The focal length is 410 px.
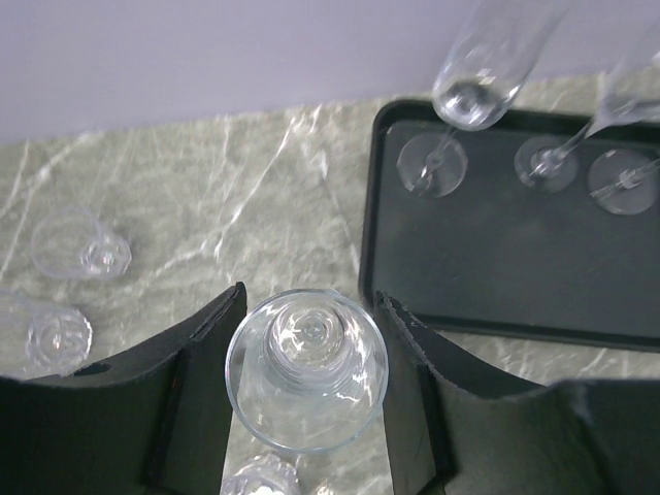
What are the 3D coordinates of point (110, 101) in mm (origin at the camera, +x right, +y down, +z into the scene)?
(-223, -152, 410)

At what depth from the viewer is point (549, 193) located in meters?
0.431

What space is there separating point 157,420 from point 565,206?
46.5 centimetres

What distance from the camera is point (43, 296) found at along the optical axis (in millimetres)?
414

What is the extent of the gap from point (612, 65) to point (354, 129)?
0.996 feet

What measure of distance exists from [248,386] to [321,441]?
1.04 inches

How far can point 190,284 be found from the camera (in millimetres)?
416

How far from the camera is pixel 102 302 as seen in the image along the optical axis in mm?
413

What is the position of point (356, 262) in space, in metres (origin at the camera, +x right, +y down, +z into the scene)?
(0.029, 0.013, 0.418)

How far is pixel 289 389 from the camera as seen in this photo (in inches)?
4.73

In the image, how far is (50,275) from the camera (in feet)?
1.374

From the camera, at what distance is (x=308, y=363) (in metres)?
0.122

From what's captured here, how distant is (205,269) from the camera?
419 mm

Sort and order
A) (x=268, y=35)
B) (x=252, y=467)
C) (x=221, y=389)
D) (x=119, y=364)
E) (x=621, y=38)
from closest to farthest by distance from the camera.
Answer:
(x=119, y=364), (x=221, y=389), (x=268, y=35), (x=252, y=467), (x=621, y=38)

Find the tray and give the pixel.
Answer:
(495,268)

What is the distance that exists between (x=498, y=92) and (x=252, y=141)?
0.866 feet

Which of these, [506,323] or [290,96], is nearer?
[506,323]

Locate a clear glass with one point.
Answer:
[307,367]

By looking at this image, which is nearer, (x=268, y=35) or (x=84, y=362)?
(x=268, y=35)
